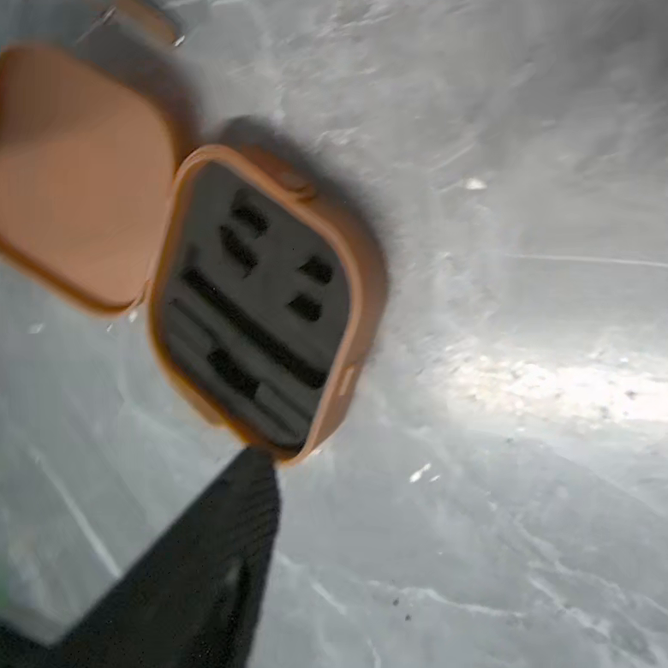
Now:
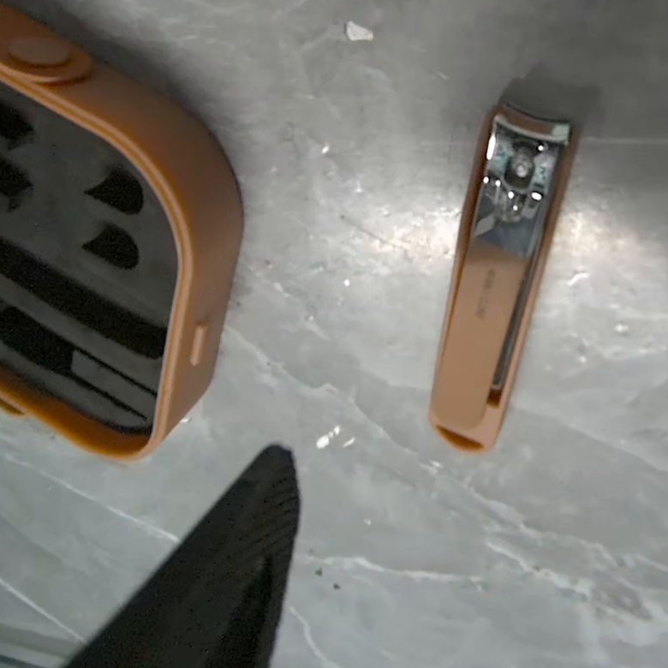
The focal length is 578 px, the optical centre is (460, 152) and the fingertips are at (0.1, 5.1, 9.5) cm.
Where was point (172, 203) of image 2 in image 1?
[354, 275]
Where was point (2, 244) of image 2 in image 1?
[228, 302]
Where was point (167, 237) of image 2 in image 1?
[345, 299]
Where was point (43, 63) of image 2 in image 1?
[294, 187]
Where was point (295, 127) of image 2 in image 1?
[430, 238]
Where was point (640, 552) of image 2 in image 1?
[646, 594]
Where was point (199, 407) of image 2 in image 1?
[332, 438]
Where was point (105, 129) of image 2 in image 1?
[322, 227]
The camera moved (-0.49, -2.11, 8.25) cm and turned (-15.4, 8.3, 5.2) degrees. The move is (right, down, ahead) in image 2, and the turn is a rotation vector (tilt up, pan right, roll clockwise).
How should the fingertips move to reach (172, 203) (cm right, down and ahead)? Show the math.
In image 1: (354, 275)
Lens distortion: small
Corrected for the turn = (354, 275) rotated by (15.4, -8.3, -5.2) degrees = (272, 132)
Parallax in x = 272 - 172 = 100 px
Pixels from centre = 272 - 460 = -188 px
Depth = (focal length * move right - pixels from centre * move ahead) / parallax = (578 * (-0.49) - (-188) * 8.25) / 100 = (-283.22 - (-1551)) / 100 = 1267.78 / 100 = 12.7 cm
Right of the camera = (x - centre x) * depth / focal length = (172 - 460) * 12.7 / 578 = -6.3 cm
Down from the camera = (y - centre y) * depth / focal length = (203 - 152) * 12.7 / 578 = 1.1 cm
From the fingertips = (right, down, depth) - fingertips = (-6.3, 1.1, 12.7) - (0.1, 5.1, 9.5) = (-6.4, -4.0, 3.2) cm
Between the fingers? no
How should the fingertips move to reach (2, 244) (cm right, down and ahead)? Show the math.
In image 1: (228, 302)
Lens distortion: small
Corrected for the turn = (228, 302) rotated by (15.4, -8.3, -5.2) degrees = (144, 173)
Parallax in x = 144 - 2 = 142 px
Pixels from centre = 144 - 460 = -316 px
Depth = (focal length * move right - pixels from centre * move ahead) / parallax = (578 * (-0.49) - (-316) * 8.25) / 142 = (-283.22 - (-2607)) / 142 = 2323.78 / 142 = 16.4 cm
Right of the camera ~ -13.1 cm
Down from the camera ~ 2.4 cm
From the fingertips = (right, down, depth) - fingertips = (-13.1, 2.4, 16.4) - (0.1, 5.1, 9.5) = (-13.2, -2.7, 6.9) cm
Between the fingers? no
